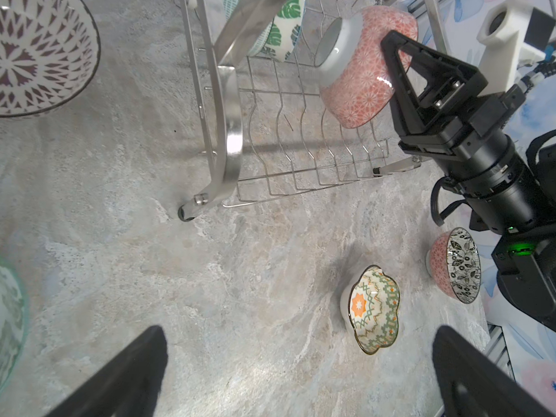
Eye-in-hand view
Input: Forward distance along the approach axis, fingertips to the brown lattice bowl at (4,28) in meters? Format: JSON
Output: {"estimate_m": 0.177}
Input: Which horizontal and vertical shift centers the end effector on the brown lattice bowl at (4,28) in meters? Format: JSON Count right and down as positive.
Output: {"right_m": -0.222, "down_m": -0.090}
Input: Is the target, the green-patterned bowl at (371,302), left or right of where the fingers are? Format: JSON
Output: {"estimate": "right"}
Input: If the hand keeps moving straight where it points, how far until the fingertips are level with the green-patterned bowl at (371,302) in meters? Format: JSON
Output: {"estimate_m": 0.218}
